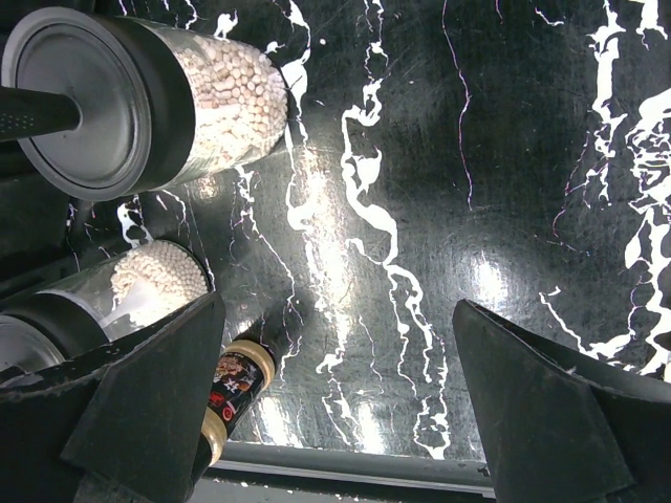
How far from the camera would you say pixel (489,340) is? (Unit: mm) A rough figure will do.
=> About 112 millimeters
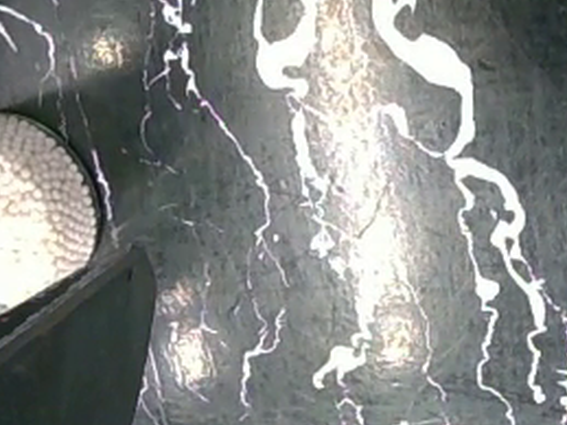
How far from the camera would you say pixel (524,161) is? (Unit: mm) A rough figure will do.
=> About 237 millimeters
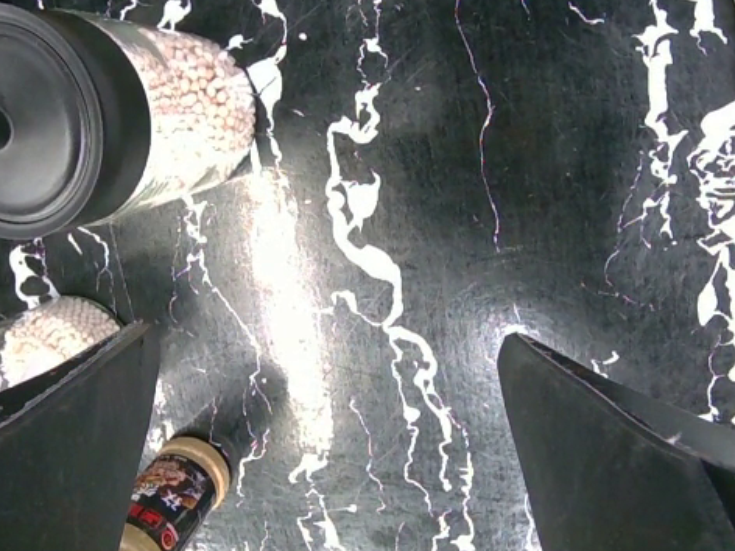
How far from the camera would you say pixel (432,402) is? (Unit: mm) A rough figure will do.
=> About 270 millimeters
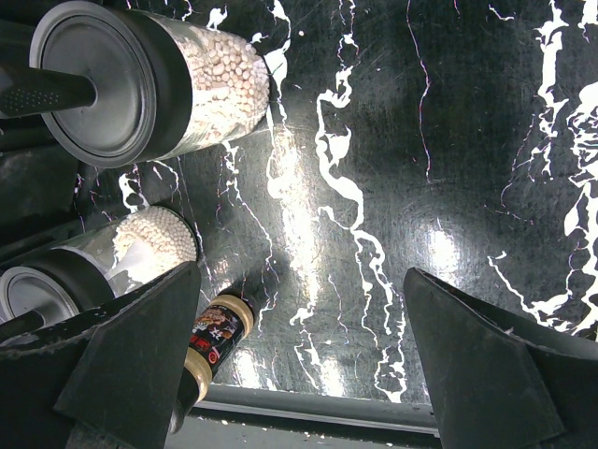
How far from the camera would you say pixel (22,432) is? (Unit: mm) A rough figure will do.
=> About 61 millimeters
